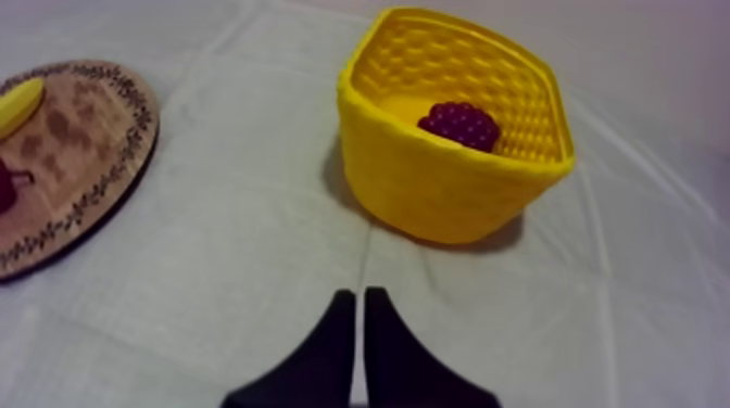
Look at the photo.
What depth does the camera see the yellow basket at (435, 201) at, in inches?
It's about 11.4 in away.
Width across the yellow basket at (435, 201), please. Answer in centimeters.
Something like 16.1 cm.
